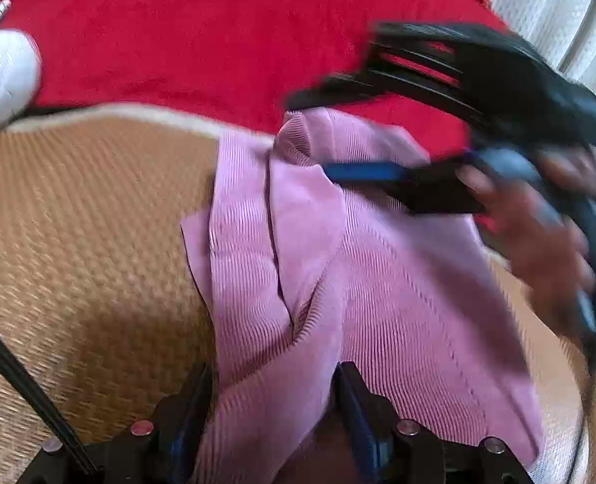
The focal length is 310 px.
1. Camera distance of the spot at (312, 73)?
about 44.3 cm
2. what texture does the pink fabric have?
Fine ribbed lines
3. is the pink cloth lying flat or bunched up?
Bunched up and lifted
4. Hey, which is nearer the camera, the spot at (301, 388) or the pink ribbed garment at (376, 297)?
the spot at (301, 388)
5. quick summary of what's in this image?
A wrist or gripper camera view of a pink ribbed cloth being held up over a tan woven surface, with a blurry black gripper and a hand at the right and red fabric behind.
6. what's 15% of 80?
15% of 80 is 12.
